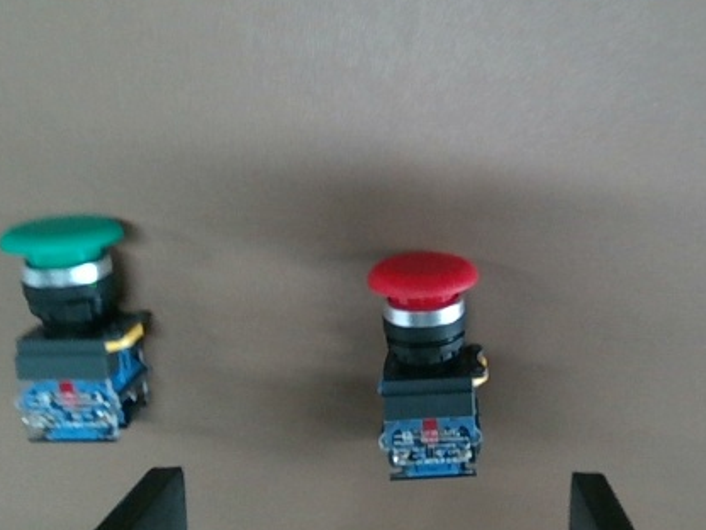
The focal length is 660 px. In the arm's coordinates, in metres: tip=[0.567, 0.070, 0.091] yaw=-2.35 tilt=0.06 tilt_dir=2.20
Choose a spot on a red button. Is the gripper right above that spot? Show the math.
Red button: pixel (423, 350)
Going straight down, the gripper lands at: (395, 385)
Offset right in the picture ~ 0.010 m
Offset up in the picture ~ 0.013 m
Picture right, in the arm's axes = (cos(yaw), sin(yaw)) = (cos(-2.35), sin(-2.35)) = (-0.703, -0.711)
Picture up, in the arm's axes = (-sin(yaw), cos(yaw)) = (0.711, -0.703)
Move = offset right * picture right + offset up * picture up = 0.010 * (-0.703, -0.711) + 0.013 * (0.711, -0.703) = (0.002, -0.016) m
Goal = tip + move = (0.567, 0.070) + (0.002, -0.016) = (0.569, 0.054) m
Length of the move = sqrt(0.002**2 + (-0.016)**2) = 0.016 m
Lined up (within 0.02 m)? 0.016 < 0.02, so yes
